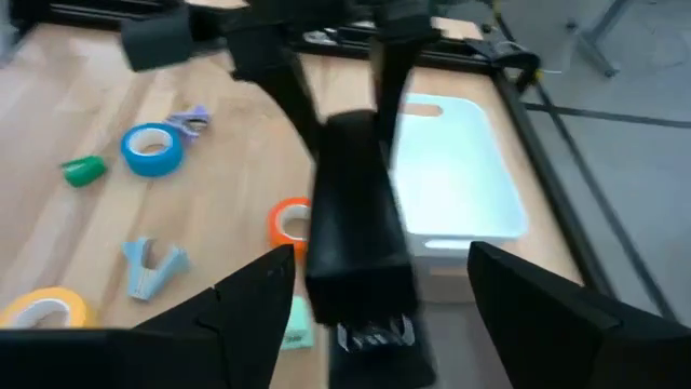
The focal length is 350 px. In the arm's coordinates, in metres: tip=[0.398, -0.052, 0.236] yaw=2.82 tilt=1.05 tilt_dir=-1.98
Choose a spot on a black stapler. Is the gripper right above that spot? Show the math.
Black stapler: pixel (351, 216)
Where the gripper would land: (380, 255)
Offset right in the picture: about -0.010 m
Offset up in the picture: about 0.009 m
Picture right, in the arm's axes = (cos(yaw), sin(yaw)) = (cos(2.82), sin(2.82)) = (-0.949, 0.316)
Picture up, in the arm's axes = (-sin(yaw), cos(yaw)) = (-0.316, -0.949)
Move = offset right * picture right + offset up * picture up = -0.010 * (-0.949, 0.316) + 0.009 * (-0.316, -0.949) = (0.007, -0.012) m
Target = tip + move = (0.398, -0.052) + (0.007, -0.012) = (0.405, -0.064) m
Distance to move = sqrt(0.007^2 + (-0.012)^2) = 0.014 m
Lined up (within 0.02 m)? 0.014 < 0.02, so yes
